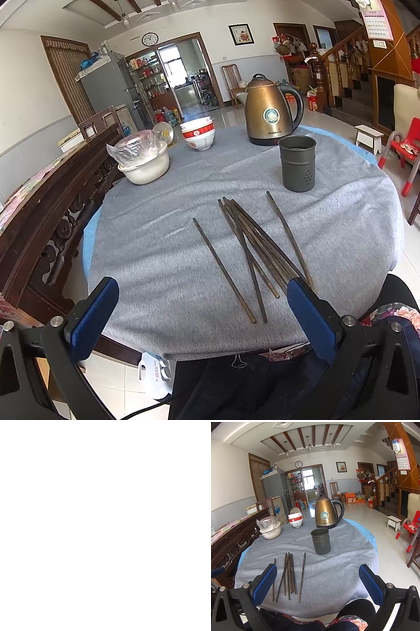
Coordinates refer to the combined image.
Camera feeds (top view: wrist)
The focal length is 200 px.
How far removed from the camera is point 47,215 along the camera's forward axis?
39.0cm

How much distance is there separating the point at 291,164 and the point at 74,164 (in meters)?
0.64

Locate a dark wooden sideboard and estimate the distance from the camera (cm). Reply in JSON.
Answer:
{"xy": [39, 207], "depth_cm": 36.7}

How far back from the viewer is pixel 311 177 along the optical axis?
0.37m

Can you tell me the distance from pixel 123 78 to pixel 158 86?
1792 millimetres

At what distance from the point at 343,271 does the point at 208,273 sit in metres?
0.21

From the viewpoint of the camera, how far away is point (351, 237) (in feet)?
0.89

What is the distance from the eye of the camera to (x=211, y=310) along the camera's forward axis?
247 millimetres

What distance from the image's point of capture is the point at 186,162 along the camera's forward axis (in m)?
0.66

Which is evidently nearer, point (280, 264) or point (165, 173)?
point (280, 264)

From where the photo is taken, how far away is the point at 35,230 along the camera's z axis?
33.8 cm

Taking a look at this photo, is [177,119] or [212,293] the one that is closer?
[212,293]

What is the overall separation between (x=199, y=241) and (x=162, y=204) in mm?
184

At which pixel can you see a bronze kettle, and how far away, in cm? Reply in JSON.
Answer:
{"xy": [271, 110], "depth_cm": 53.0}

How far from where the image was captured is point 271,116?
53.8cm

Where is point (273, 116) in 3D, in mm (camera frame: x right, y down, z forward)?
(193, -284, 538)

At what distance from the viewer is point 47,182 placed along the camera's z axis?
0.40 m

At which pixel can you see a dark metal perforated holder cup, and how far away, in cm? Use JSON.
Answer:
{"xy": [297, 162], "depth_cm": 34.9}

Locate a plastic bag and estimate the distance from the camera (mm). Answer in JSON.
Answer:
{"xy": [143, 159], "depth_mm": 559}

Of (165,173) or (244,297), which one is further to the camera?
(165,173)

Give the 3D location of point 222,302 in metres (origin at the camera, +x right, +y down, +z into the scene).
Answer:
(0.018, 0.127, 0.253)
